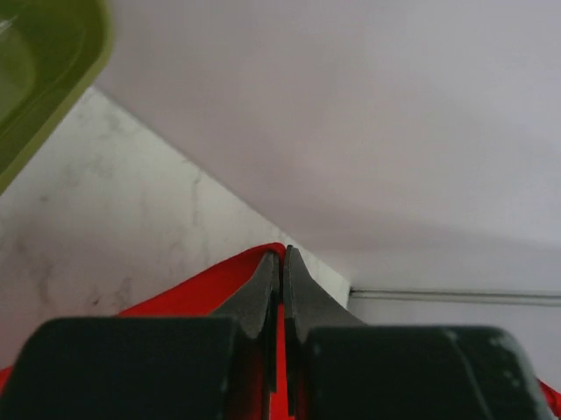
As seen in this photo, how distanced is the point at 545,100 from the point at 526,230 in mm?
310

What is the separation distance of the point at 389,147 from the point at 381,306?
2.253 feet

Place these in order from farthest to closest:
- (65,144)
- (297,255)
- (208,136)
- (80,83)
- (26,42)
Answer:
(208,136), (65,144), (26,42), (80,83), (297,255)

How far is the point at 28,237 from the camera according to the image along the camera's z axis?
39.5 cm

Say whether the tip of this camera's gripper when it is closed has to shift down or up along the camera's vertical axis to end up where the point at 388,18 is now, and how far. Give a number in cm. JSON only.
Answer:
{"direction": "up", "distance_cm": 19.4}

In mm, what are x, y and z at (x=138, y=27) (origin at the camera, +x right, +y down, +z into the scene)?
(-163, -204, 376)

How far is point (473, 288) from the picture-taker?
2.863ft

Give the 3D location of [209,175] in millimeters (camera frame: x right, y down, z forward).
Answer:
(-140, -66, 630)

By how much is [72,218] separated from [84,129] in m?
0.122

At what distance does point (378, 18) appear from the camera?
312 millimetres

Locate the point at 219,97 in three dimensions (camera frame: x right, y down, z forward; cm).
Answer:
(-8.6, -14.9, 44.8)

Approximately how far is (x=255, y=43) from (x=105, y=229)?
314 millimetres

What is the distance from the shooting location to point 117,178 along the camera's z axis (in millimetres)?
488

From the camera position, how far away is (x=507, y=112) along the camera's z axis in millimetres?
377

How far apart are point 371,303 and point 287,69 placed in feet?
2.743

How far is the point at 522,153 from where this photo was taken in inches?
16.84

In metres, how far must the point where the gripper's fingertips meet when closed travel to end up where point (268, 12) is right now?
0.278

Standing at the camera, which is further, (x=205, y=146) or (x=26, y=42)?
(x=205, y=146)

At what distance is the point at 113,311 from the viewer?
1.525 ft

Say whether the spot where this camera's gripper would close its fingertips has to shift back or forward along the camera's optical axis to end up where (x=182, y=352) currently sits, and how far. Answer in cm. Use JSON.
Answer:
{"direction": "back", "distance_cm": 11.7}

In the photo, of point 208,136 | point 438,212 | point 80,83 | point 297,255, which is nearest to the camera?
point 297,255

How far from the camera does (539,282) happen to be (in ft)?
2.483

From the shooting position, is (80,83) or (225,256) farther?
(225,256)

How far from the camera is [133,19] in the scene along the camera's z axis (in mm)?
368

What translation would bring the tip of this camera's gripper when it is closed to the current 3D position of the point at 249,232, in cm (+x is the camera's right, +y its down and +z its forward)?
(-7.2, 2.4, 55.6)
